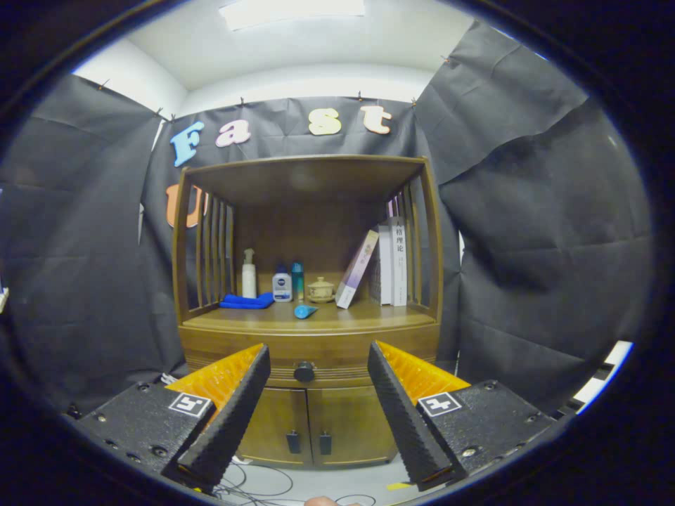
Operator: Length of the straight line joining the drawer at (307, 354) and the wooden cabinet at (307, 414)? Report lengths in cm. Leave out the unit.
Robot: 18
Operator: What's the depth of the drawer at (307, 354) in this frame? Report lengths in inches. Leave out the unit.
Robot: 15
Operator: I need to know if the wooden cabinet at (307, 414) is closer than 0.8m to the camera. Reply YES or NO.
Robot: YES.
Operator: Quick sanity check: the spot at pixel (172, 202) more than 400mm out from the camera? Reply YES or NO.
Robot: YES.
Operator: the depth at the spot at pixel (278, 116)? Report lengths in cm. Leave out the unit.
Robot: 124
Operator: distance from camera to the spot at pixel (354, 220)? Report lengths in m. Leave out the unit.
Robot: 0.76
